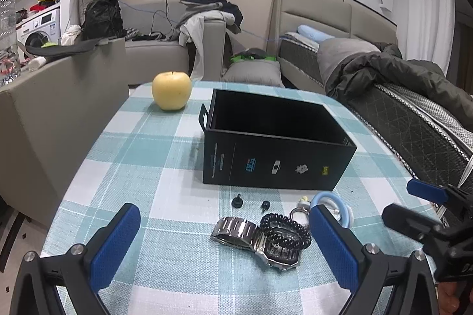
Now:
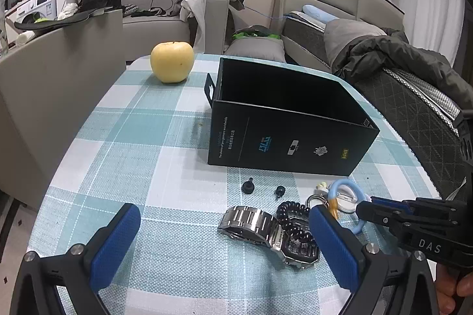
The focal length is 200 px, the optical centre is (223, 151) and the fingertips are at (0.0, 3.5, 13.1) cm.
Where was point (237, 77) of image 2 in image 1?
[228, 107]
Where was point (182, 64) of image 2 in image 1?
[181, 93]
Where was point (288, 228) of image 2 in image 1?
[269, 234]
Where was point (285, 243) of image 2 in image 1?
[267, 248]
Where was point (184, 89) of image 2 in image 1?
[183, 116]
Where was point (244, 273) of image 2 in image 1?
[232, 273]
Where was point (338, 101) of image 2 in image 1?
[321, 123]
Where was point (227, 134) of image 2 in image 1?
[218, 157]
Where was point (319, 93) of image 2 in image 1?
[304, 116]
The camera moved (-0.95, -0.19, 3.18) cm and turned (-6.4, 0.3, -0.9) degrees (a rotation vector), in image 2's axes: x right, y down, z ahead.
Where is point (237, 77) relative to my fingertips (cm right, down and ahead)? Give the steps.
In image 1: (228, 107)
Lens distortion: small
Without the rotation = (228, 107) rotated by (6.4, -0.3, 0.9) degrees = (228, 83)
Disparity in x = 228 - 237 = -9 px, too small to triangulate
Depth ~ 25.0 cm
Right of the camera ~ 1.8 cm
Down from the camera ~ -9.7 cm
Offset = (right, down, depth) - fingertips = (1.8, -9.7, 25.0) - (0.0, 3.5, 13.1) = (1.8, -13.2, 11.9) cm
Would closing now pinch that exact spot? no
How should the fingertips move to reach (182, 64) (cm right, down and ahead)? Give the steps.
In image 1: (181, 93)
Lens distortion: small
Without the rotation = (181, 93) rotated by (6.4, -0.3, 0.9) degrees = (179, 67)
Disparity in x = 179 - 182 = -3 px, too small to triangulate
Depth ~ 29.0 cm
Right of the camera ~ -6.4 cm
Down from the camera ~ -13.8 cm
Offset = (right, down, depth) - fingertips = (-6.4, -13.8, 29.0) - (0.0, 3.5, 13.1) = (-6.4, -17.3, 15.9) cm
Would closing now pinch that exact spot? no
